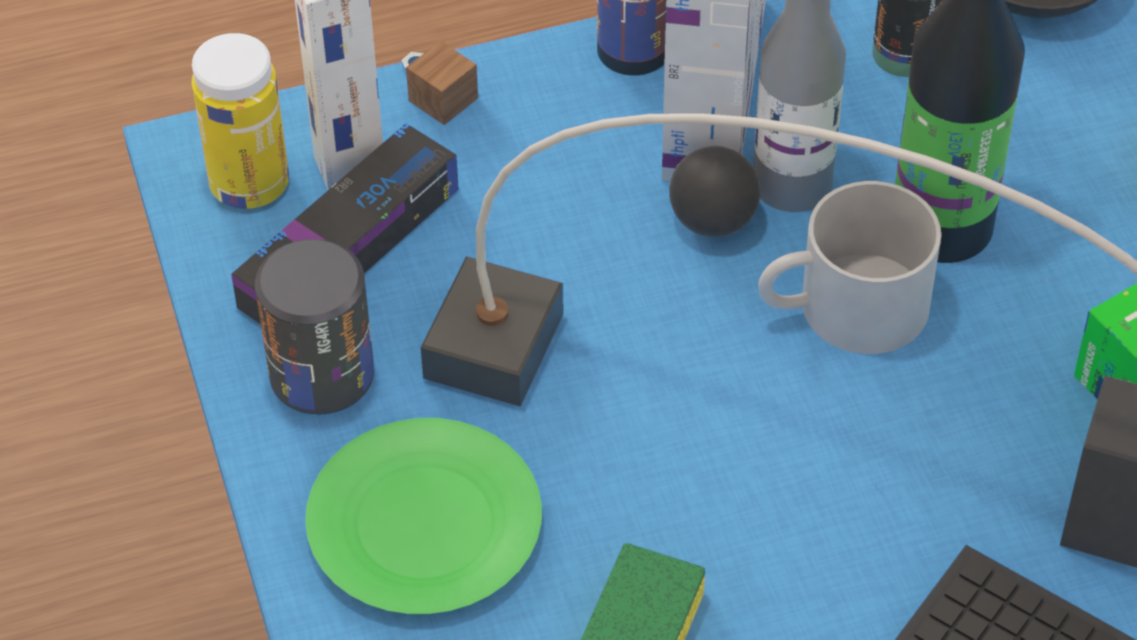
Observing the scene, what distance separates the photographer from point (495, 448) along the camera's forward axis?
1.86 meters

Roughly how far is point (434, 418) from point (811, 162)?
1.105 feet

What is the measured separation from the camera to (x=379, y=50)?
3209mm

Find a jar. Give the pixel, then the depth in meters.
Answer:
(239,121), 1.934 meters

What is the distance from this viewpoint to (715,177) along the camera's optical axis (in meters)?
1.95

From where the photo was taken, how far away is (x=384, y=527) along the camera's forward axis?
183.5cm

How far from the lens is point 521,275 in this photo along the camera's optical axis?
1.92m

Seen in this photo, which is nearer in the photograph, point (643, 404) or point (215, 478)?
point (643, 404)

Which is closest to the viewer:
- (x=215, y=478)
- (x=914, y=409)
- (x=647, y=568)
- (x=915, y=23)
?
(x=647, y=568)

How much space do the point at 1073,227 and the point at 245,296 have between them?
616mm

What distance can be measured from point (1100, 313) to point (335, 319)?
0.52 metres

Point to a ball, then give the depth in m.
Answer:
[715,192], 1.945 m

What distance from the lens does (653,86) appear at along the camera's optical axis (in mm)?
2090

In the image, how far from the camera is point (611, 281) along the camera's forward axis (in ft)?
6.46

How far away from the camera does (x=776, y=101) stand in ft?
6.32

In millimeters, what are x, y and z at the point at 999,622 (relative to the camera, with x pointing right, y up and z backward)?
(280, -197, -1769)

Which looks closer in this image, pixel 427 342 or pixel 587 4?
pixel 427 342

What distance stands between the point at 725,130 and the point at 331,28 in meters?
0.30

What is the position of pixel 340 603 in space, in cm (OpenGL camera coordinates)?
(-15.1, -18.8, -180.2)
